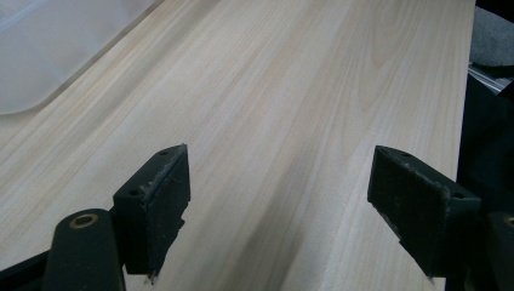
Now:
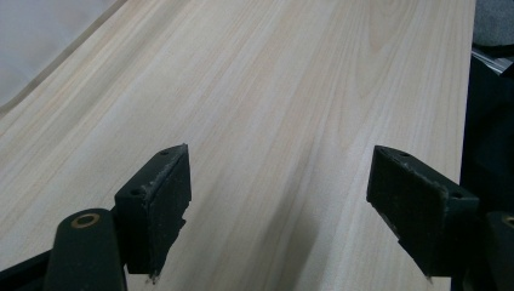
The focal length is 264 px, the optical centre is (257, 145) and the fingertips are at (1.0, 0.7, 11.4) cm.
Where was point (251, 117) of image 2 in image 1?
[260, 124]
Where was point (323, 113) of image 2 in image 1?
[327, 123]
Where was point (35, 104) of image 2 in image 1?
[64, 105]
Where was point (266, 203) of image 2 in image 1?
[272, 204]
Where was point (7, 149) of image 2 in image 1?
[37, 145]
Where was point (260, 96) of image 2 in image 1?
[269, 105]
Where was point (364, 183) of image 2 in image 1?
[364, 190]
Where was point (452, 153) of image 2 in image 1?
[448, 165]
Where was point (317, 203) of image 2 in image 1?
[319, 206]
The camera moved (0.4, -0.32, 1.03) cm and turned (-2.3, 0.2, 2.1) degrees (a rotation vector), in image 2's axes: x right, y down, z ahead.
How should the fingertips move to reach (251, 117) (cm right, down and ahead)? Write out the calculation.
In image 1: (260, 124)
Lens distortion: small
With the camera's turn undone = (260, 124) rotated by (2.3, -0.2, -2.1) degrees = (258, 113)
Disparity in x = 258 − 251 = 7 px, too small to triangulate
Depth ≈ 14.6 cm
Right of the camera = (x − centre x) × depth ÷ focal length = (251 − 257) × 14.6 ÷ 264 = -0.3 cm
Down from the camera = (y − centre y) × depth ÷ focal length = (117 − 145) × 14.6 ÷ 264 = -1.5 cm
From the fingertips = (right, down, depth) − fingertips = (-0.3, -1.5, 14.6) − (1.0, 0.7, 11.4) = (-1.3, -2.2, 3.2) cm
Is that point where the fingertips would close? no
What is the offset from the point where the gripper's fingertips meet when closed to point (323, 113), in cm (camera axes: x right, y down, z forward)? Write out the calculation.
In image 1: (327, 123)
Lens distortion: small
With the camera's turn undone = (327, 123) rotated by (2.3, -0.2, -2.1) degrees = (325, 110)
Disparity in y = 110 − 113 = -3 px, too small to triangulate
Depth ≈ 15.4 cm
Right of the camera = (x − centre x) × depth ÷ focal length = (323 − 257) × 15.4 ÷ 264 = 3.9 cm
Down from the camera = (y − centre y) × depth ÷ focal length = (113 − 145) × 15.4 ÷ 264 = -1.9 cm
From the fingertips = (right, down, depth) − fingertips = (3.9, -1.9, 15.4) − (1.0, 0.7, 11.4) = (2.9, -2.6, 4.0) cm
Is that point where the fingertips would close? no
